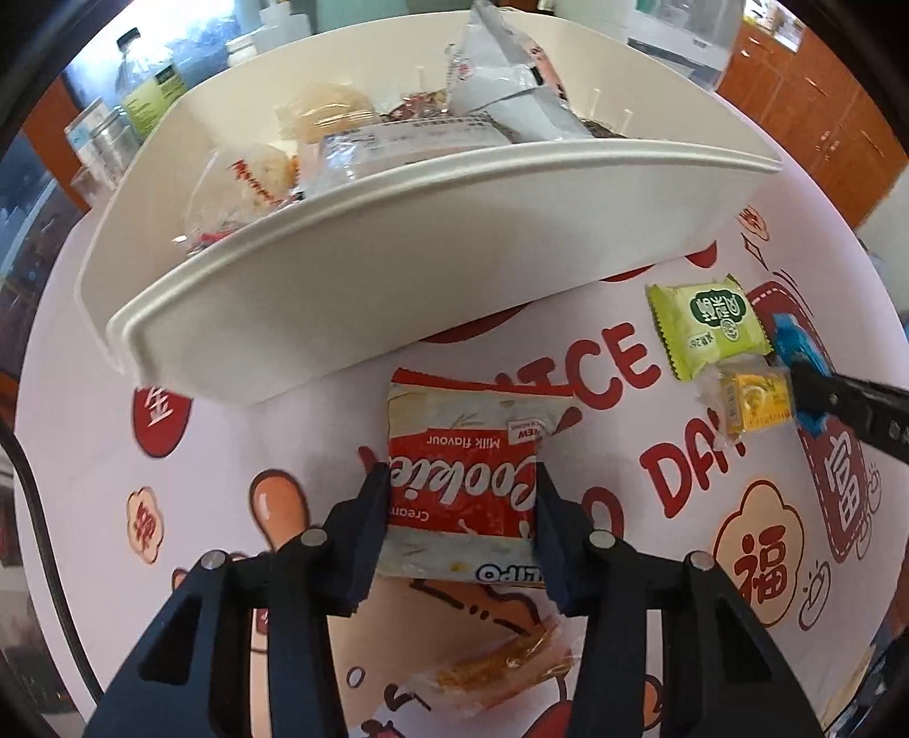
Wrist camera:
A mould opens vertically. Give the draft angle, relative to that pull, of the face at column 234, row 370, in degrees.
5°
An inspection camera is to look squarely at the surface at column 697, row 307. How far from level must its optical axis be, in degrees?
87°
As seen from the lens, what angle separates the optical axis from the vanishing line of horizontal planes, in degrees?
67°
